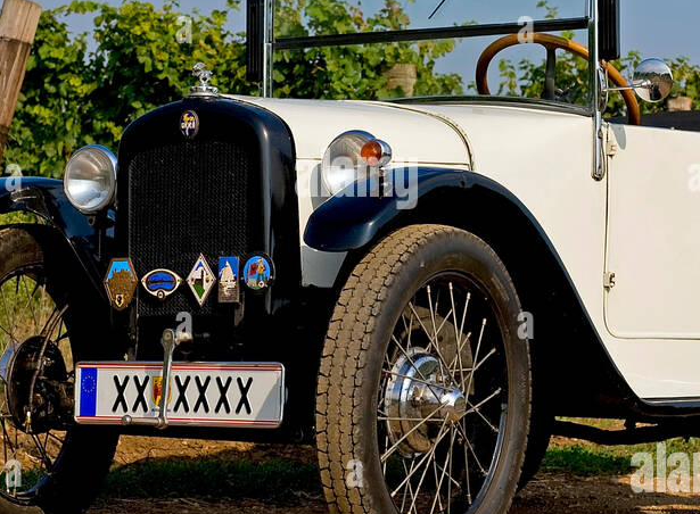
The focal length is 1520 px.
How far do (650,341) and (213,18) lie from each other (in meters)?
5.51

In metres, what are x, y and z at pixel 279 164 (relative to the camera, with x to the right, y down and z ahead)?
(-0.23, -0.30, 4.95)

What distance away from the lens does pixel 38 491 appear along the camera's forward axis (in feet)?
18.6

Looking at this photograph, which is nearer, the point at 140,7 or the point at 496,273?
the point at 496,273

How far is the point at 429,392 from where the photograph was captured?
479 cm

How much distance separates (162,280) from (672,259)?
2.08m

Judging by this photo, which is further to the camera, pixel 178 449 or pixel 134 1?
pixel 134 1

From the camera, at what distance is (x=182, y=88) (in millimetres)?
10066

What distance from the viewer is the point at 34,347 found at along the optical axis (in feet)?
17.9

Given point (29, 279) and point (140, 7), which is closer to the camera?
point (29, 279)

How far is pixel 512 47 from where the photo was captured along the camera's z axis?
6.14 meters

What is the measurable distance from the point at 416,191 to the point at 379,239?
352mm

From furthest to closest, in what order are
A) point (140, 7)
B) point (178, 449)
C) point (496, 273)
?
point (140, 7) → point (178, 449) → point (496, 273)

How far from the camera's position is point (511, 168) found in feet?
17.4

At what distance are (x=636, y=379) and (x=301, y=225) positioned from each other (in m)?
1.52

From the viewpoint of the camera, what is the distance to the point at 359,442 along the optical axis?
4435 mm

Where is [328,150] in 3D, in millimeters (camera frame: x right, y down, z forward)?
(-70, -343, 4898)

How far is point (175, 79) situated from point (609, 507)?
451 centimetres

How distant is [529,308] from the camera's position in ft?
17.5

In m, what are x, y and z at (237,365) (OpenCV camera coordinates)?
(-0.35, 0.34, 4.77)

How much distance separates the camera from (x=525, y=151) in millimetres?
5351

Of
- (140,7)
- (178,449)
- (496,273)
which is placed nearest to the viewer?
(496,273)

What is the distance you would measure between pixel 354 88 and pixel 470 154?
1.42 m
